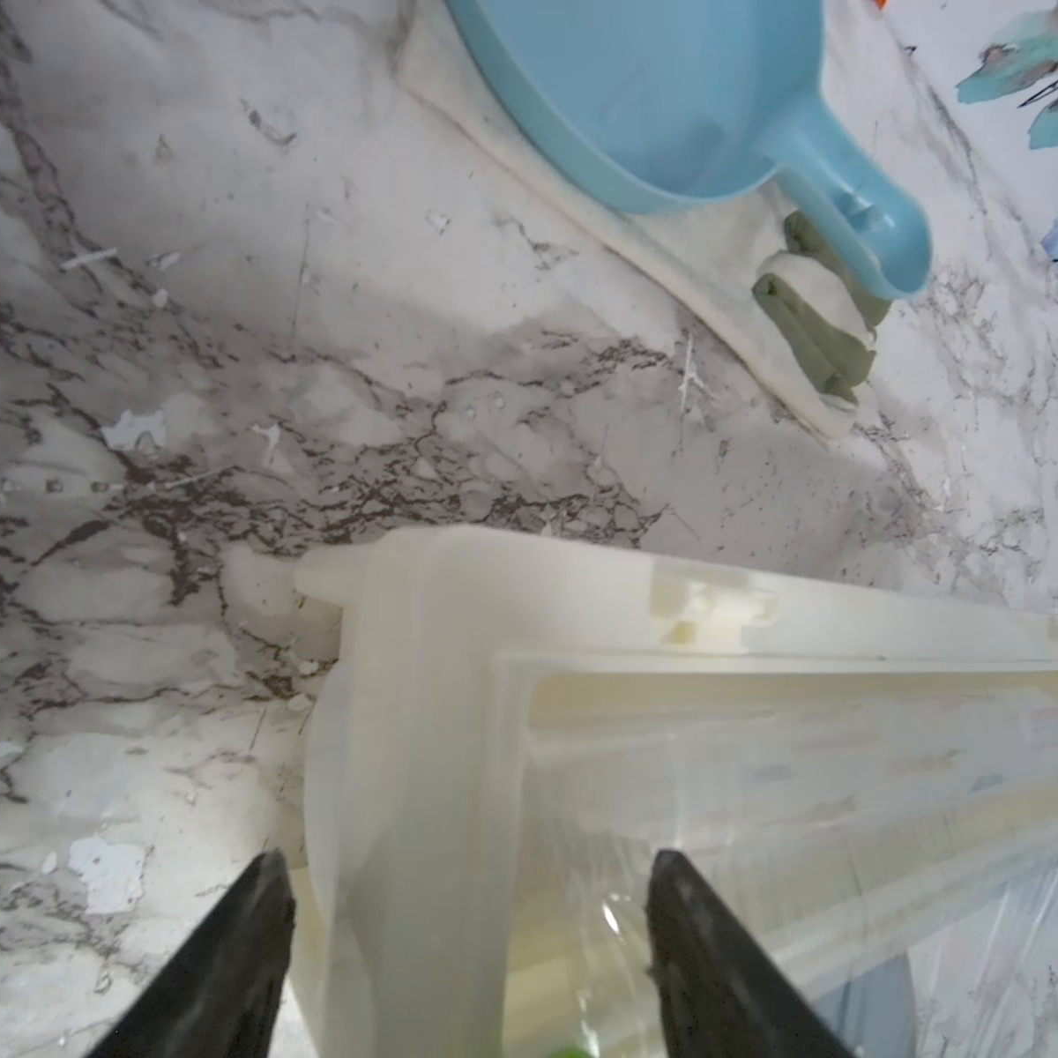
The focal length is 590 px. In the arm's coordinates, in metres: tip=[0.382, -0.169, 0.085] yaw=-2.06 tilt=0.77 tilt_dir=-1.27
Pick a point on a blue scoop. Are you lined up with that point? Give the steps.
Blue scoop: pixel (666, 97)
Spot straight below the gripper: (310, 761)
Gap right in the picture ~ 0.119 m
Gap up in the picture ~ 0.200 m
Picture right, in the arm's axes = (cos(yaw), sin(yaw)) = (cos(-2.06), sin(-2.06)) = (-0.470, -0.883)
Picture up, in the arm's axes = (-sin(yaw), cos(yaw)) = (0.883, -0.470)
Move = gap right * picture right + gap up * picture up = 0.119 * (-0.470, -0.883) + 0.200 * (0.883, -0.470) = (0.121, -0.199) m
Target = tip + move = (0.382, -0.169) + (0.121, -0.199) = (0.503, -0.368) m
Length of the move = sqrt(0.121**2 + (-0.199)**2) = 0.233 m
Lined up (within 0.02 m)? 0.233 >= 0.02, so no
